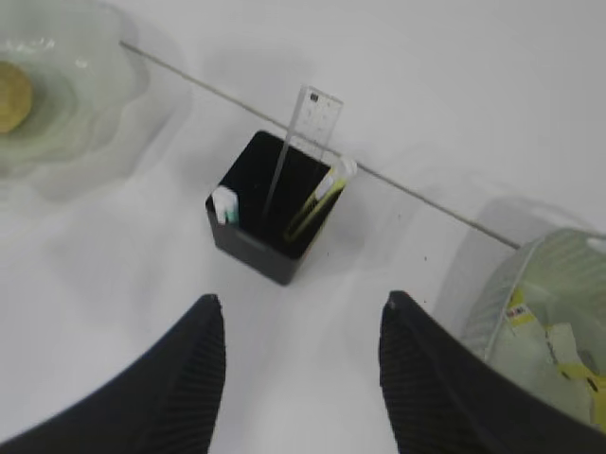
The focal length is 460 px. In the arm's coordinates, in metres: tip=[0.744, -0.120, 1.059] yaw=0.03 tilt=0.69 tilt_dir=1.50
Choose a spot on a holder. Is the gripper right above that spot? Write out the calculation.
Holder: pixel (250, 241)
Going straight down, the gripper lands at: (266, 325)
Error right in the picture ≈ -0.014 m
Error up in the picture ≈ 0.055 m
Picture right, in the arm's axes = (cos(yaw), sin(yaw)) = (cos(0.03), sin(0.03)) = (1.000, 0.030)
Picture up, in the arm's axes = (-sin(yaw), cos(yaw)) = (-0.030, 1.000)
Move = error right × picture right + error up × picture up = -0.014 × (1.000, 0.030) + 0.055 × (-0.030, 1.000) = (-0.016, 0.055) m
Target = tip + move = (0.744, -0.120) + (-0.016, 0.055) = (0.728, -0.065) m
Distance to move = √((-0.016)² + 0.055²) = 0.057 m
Lined up (within 0.02 m)? 0.057 ≥ 0.02, so no
